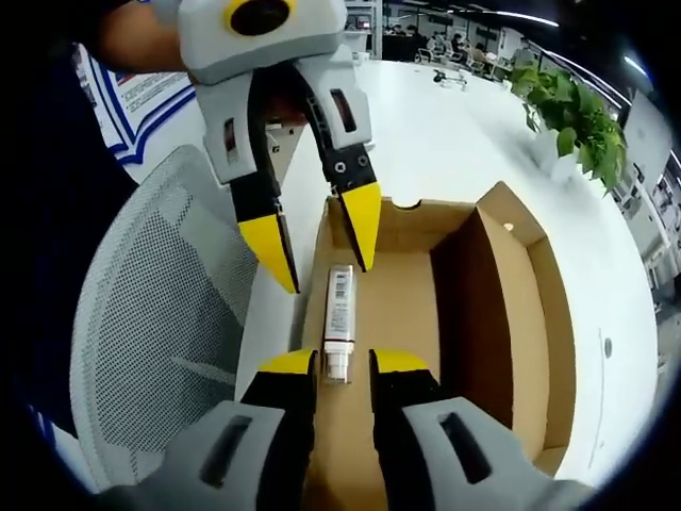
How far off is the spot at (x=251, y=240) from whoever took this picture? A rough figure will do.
11cm
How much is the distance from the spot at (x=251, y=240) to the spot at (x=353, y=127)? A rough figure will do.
8cm
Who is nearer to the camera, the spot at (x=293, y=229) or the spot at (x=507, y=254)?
The spot at (x=507, y=254)
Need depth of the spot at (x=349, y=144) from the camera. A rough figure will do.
10cm
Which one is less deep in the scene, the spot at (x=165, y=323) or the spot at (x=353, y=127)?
The spot at (x=353, y=127)
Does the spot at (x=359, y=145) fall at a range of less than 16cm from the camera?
Yes
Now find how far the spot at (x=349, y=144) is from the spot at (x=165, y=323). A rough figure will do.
23cm
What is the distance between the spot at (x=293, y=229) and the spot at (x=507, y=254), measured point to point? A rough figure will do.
27cm
